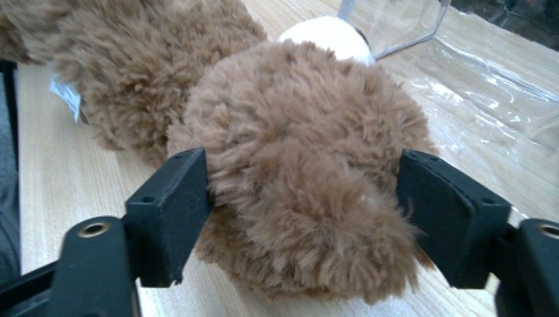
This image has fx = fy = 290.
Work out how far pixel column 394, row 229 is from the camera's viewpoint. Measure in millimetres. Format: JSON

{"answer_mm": 87}

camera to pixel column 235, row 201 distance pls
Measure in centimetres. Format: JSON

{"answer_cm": 9.4}

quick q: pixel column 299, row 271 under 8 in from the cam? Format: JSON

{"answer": true}

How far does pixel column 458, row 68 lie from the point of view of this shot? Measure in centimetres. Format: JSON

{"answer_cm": 33.9}

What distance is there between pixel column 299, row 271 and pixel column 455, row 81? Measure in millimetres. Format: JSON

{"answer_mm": 326}

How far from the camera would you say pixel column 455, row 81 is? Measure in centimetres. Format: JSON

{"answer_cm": 32.0}

